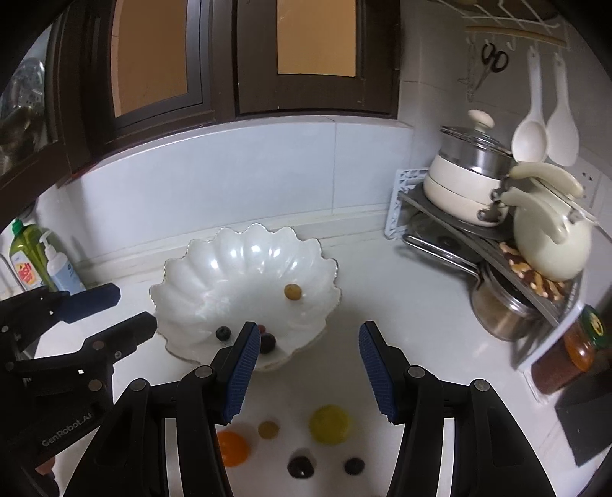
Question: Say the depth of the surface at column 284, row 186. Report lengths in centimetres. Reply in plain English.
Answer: Relative to the camera, the surface at column 284, row 186 sits at a depth of 43.3 cm.

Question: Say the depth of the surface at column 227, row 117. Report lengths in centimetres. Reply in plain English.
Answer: Relative to the camera, the surface at column 227, row 117 sits at a depth of 37.0 cm.

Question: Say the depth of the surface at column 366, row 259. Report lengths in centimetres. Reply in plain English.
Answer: Relative to the camera, the surface at column 366, row 259 sits at a depth of 46.3 cm.

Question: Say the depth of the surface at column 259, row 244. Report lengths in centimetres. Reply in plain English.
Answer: Relative to the camera, the surface at column 259, row 244 sits at a depth of 42.5 cm.

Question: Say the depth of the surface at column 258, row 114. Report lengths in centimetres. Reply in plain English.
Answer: Relative to the camera, the surface at column 258, row 114 sits at a depth of 38.3 cm.

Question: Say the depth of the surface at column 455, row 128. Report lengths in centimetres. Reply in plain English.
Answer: Relative to the camera, the surface at column 455, row 128 sits at a depth of 29.4 cm.

